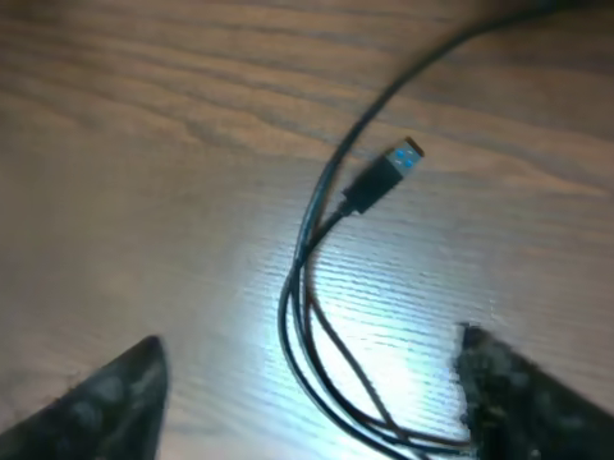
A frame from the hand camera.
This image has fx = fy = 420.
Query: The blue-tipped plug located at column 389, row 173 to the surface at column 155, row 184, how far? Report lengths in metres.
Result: That's roughly 0.140 metres.
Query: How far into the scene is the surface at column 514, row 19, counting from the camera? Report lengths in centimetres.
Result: It's about 17.9 centimetres away.
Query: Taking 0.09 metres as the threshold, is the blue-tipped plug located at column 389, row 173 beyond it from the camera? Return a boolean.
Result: true
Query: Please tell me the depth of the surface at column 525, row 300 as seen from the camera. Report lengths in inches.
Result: About 7.8 inches.
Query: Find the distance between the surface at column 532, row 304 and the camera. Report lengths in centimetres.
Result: Looks like 19.9 centimetres.
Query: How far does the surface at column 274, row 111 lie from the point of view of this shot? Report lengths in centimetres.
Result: 21.9 centimetres or so.
